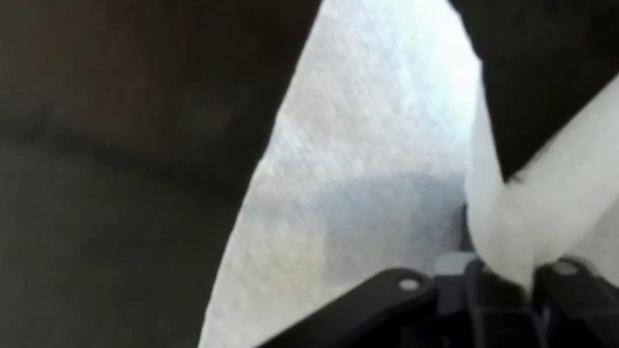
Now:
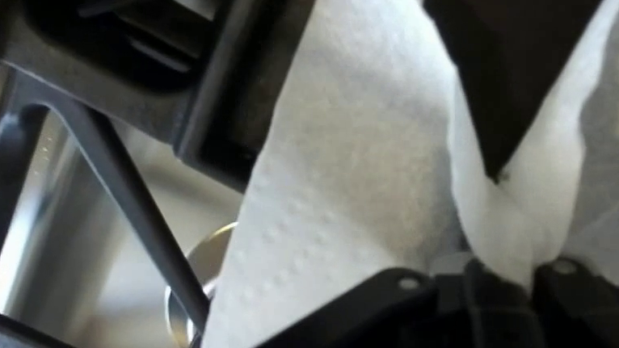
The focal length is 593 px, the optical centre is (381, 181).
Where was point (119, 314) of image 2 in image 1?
out of view
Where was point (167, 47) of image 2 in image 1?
out of view
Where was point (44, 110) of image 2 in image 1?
out of view
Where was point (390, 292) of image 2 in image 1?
on the gripper
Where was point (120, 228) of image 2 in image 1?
out of view
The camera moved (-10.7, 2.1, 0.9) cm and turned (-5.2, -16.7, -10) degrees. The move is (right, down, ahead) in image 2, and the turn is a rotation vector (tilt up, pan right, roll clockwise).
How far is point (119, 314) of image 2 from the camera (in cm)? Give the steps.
Match in image 1: out of view, so can't triangulate
Estimated depth ≈ 31.1 cm
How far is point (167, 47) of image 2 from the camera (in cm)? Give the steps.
Match in image 1: out of view, so can't triangulate
Estimated depth ≈ 19.7 cm
